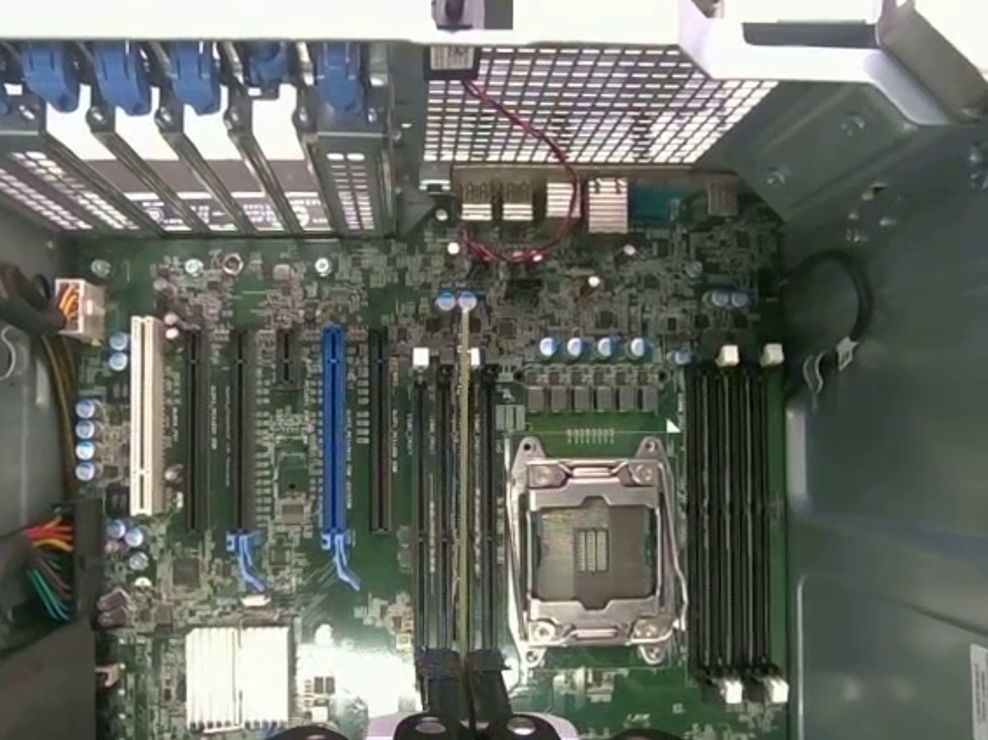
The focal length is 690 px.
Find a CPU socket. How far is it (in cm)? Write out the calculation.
Position in the image: (597, 578)
Edges: (596, 459), (596, 643)
Apparent size = 643 - 459 = 184 px
Actual size ≈ 8.2 cm
Distance from the camera = focal length * actual size / apparent size = 690 * 8.2 / 184 = 30.7 cm
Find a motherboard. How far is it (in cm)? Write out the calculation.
Position in the image: (372, 451)
Edges: (108, 508), (783, 488)
Apparent size = sqrt((783 - 108)^2 + (508 - 488)^2) = 675 px
Actual size ≈ 30.5 cm
Distance from the camera = focal length * actual size / apparent size = 690 * 30.5 / 675 = 31.2 cm
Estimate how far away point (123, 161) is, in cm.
22.6
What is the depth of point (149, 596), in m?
0.305
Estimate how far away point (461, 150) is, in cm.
26.7
